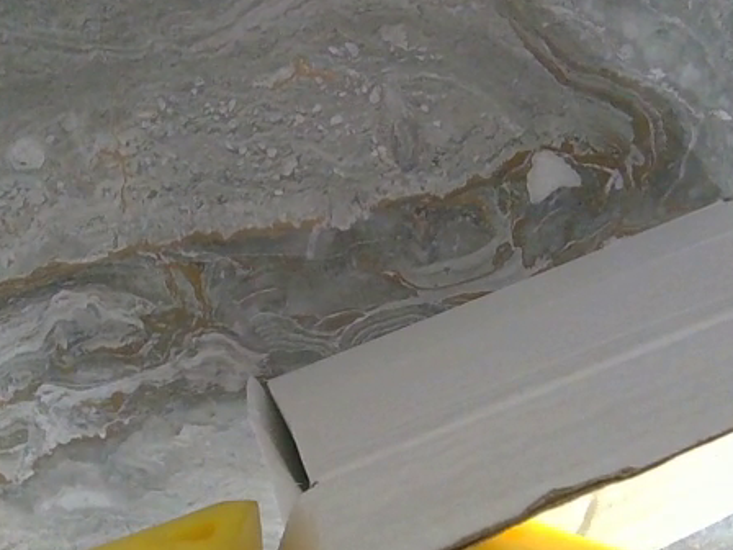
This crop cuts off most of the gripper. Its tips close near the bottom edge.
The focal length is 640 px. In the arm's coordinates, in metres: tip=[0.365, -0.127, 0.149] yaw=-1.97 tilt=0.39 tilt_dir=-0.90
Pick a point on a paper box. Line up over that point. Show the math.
Paper box: pixel (506, 410)
Where the gripper would land: (339, 534)
Error right in the image ≈ 0.033 m
Error up in the image ≈ 0.013 m
Image right, in the arm's axes = (cos(yaw), sin(yaw)) = (cos(-1.97), sin(-1.97)) = (-0.389, -0.921)
Image up, in the arm's axes = (-sin(yaw), cos(yaw)) = (0.921, -0.389)
Move = error right × image right + error up × image up = 0.033 × (-0.389, -0.921) + 0.013 × (0.921, -0.389) = (-0.001, -0.035) m
Target = tip + move = (0.365, -0.127) + (-0.001, -0.035) = (0.364, -0.162) m
Distance to move = √((-0.001)² + (-0.035)²) = 0.035 m
Already lined up (within 0.02 m)? 0.035 ≥ 0.02, so no
